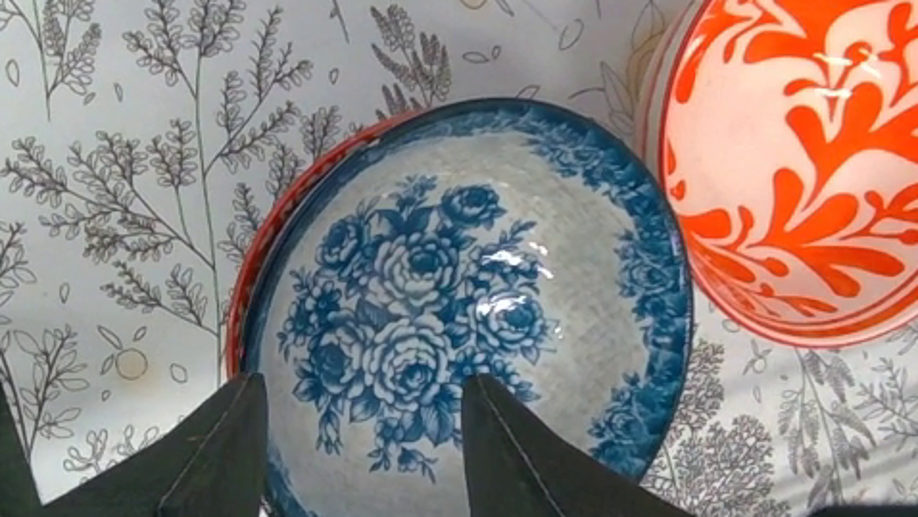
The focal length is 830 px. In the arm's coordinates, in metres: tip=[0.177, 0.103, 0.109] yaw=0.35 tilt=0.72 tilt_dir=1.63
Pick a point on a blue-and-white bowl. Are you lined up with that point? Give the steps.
Blue-and-white bowl: at (456, 308)
Where the gripper would land if it went straight down: (310, 306)
Error right in the image ≈ 0.043 m
Error up in the image ≈ -0.006 m
Image right, in the arm's axes = (cos(yaw), sin(yaw)) = (cos(0.35), sin(0.35)) = (0.939, 0.343)
Image up, in the arm's axes = (-sin(yaw), cos(yaw)) = (-0.343, 0.939)
Move = error right · image right + error up · image up = 0.043 · (0.939, 0.343) + (-0.006) · (-0.343, 0.939) = (0.042, 0.009) m
Target = tip + move = (0.177, 0.103) + (0.042, 0.009) = (0.219, 0.112) m
Distance to move = √(0.042² + 0.009²) = 0.043 m
Lined up (within 0.02 m)? 0.043 ≥ 0.02, so no
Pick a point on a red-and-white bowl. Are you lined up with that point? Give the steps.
Red-and-white bowl: at (834, 125)
Where the gripper would land if it went straight down: (310, 306)
Error right in the image ≈ 0.170 m
Error up in the image ≈ 0.044 m
Image right, in the arm's axes = (cos(yaw), sin(yaw)) = (cos(0.35), sin(0.35)) = (0.939, 0.343)
Image up, in the arm's axes = (-sin(yaw), cos(yaw)) = (-0.343, 0.939)
Move = error right · image right + error up · image up = 0.170 · (0.939, 0.343) + 0.044 · (-0.343, 0.939) = (0.145, 0.100) m
Target = tip + move = (0.177, 0.103) + (0.145, 0.100) = (0.322, 0.203) m
Distance to move = √(0.145² + 0.100²) = 0.176 m
Lined up (within 0.02 m)? 0.176 ≥ 0.02, so no
